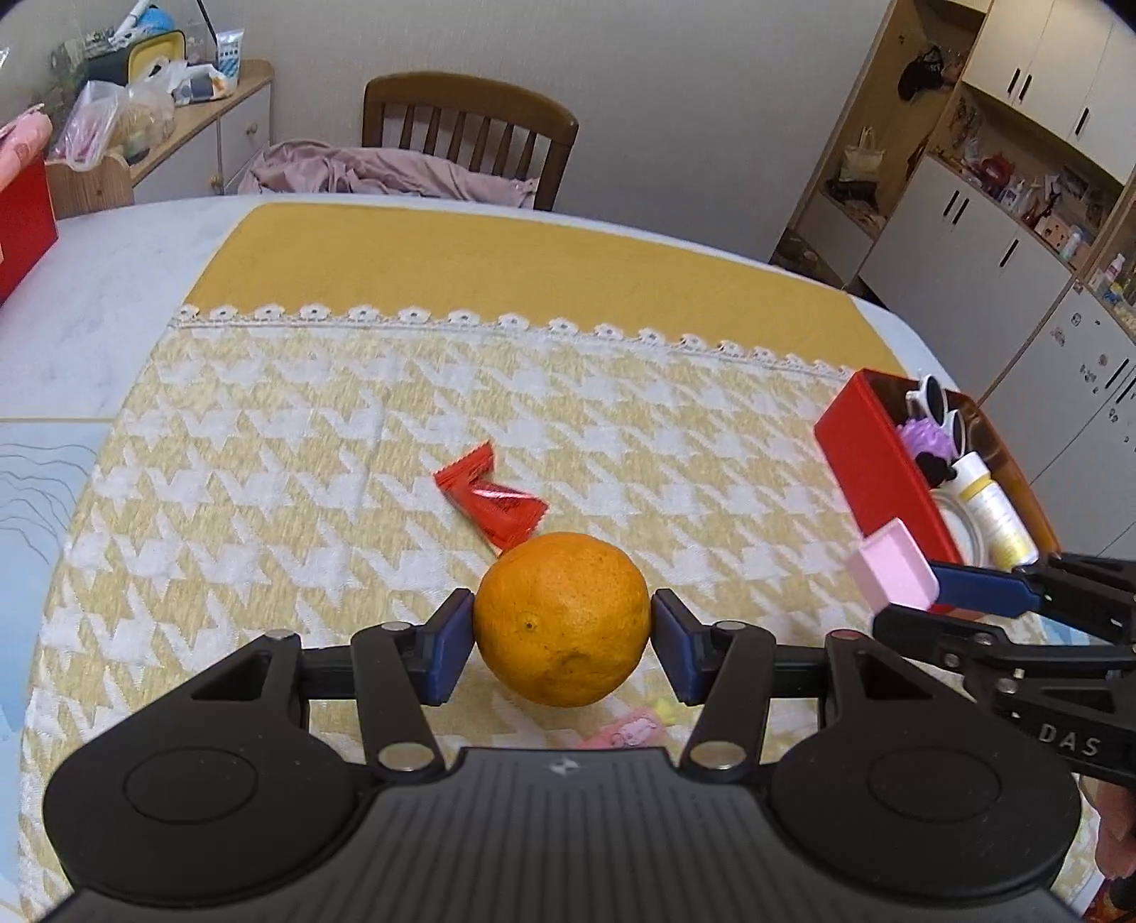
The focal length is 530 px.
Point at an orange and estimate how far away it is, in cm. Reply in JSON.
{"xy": [561, 613], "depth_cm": 13.0}
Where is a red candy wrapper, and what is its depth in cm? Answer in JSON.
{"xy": [506, 514], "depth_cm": 24.8}
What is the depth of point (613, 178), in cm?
109.8
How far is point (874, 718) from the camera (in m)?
0.060
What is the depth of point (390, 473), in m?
0.266
